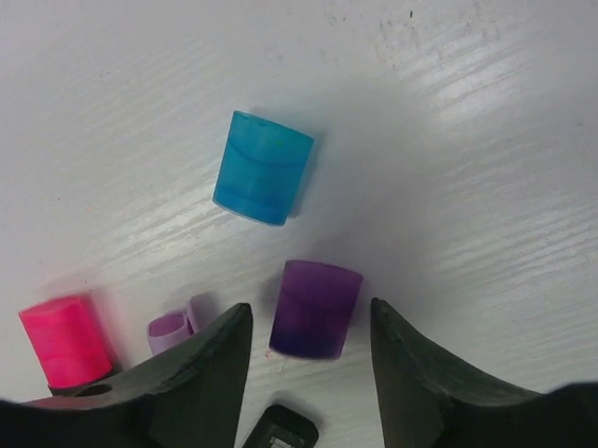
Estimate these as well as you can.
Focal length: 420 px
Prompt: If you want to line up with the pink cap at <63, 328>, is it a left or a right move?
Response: left

